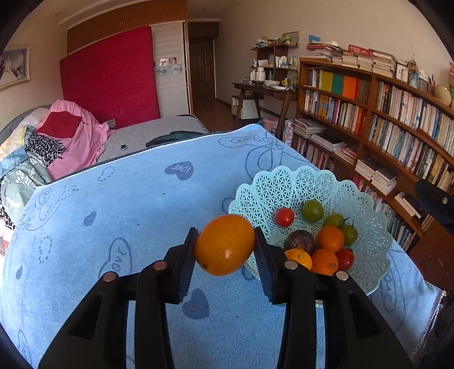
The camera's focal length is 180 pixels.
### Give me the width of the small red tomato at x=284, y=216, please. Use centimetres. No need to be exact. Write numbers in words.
Three centimetres

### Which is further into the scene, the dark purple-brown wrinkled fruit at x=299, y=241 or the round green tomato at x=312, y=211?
The round green tomato

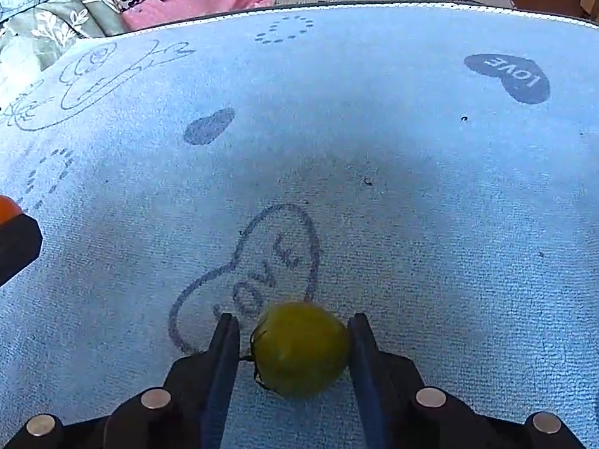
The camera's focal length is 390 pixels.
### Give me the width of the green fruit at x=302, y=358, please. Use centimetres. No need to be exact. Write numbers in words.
Three centimetres

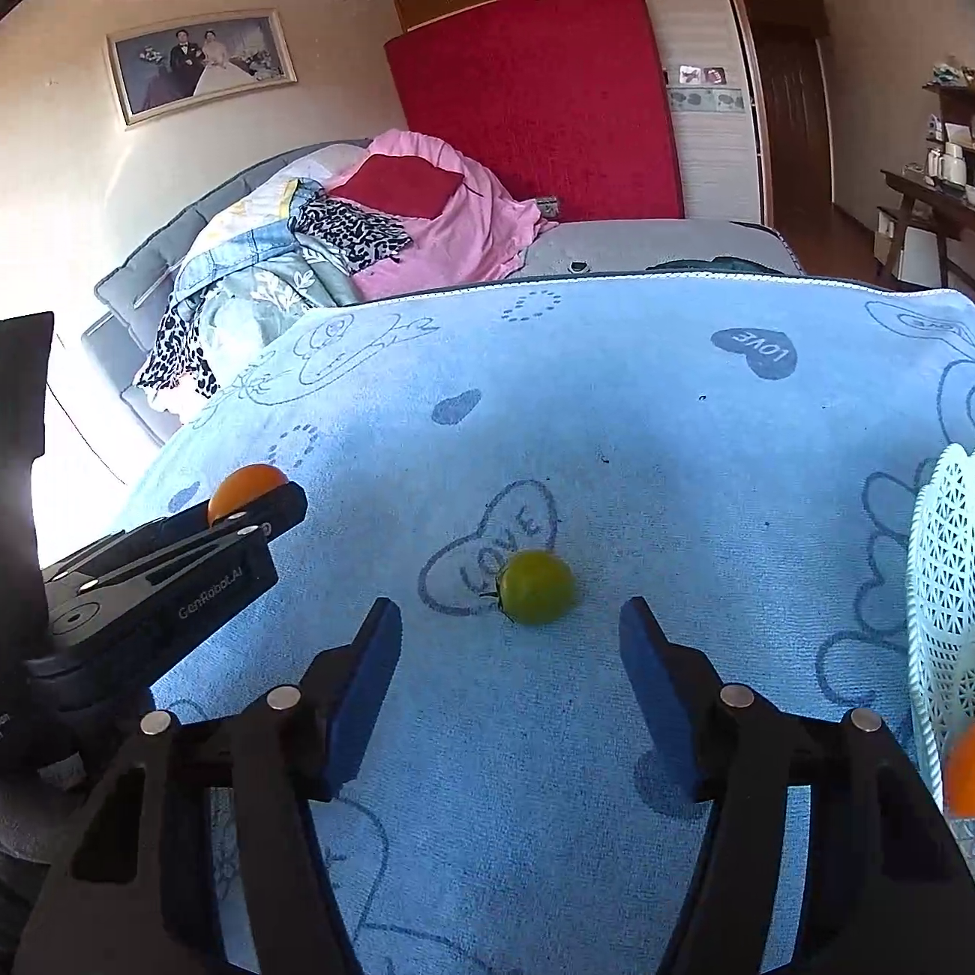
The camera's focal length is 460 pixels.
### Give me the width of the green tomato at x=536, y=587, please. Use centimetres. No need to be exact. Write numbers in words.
Three centimetres

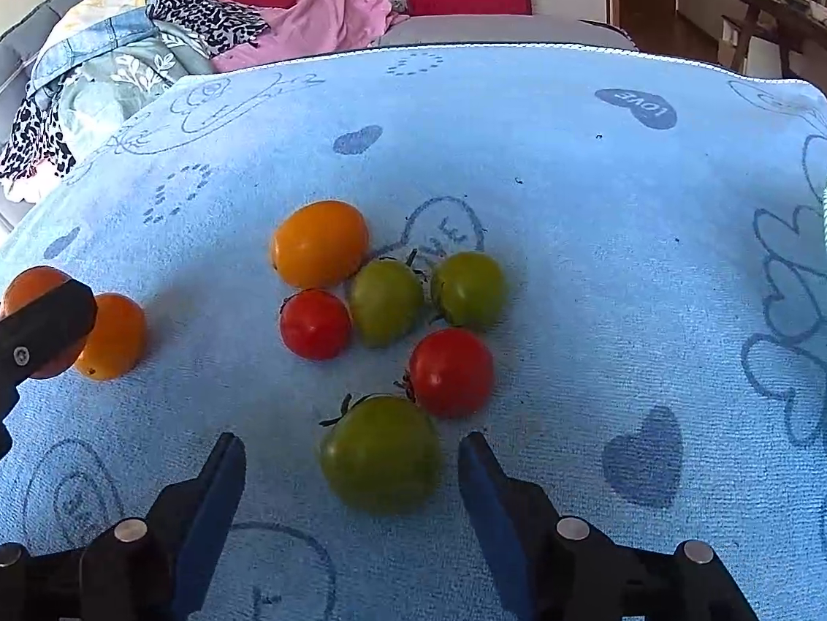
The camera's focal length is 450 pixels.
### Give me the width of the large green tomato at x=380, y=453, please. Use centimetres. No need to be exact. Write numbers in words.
Three centimetres

